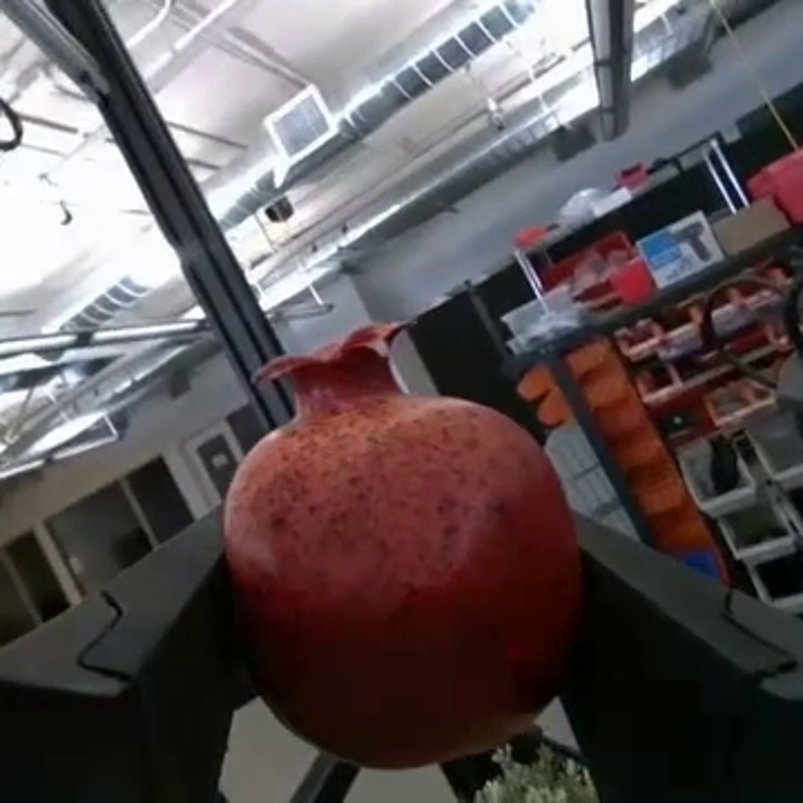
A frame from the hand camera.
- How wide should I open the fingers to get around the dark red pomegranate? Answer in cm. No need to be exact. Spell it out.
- Four centimetres.
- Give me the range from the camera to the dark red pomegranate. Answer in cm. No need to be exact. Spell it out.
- Eight centimetres.
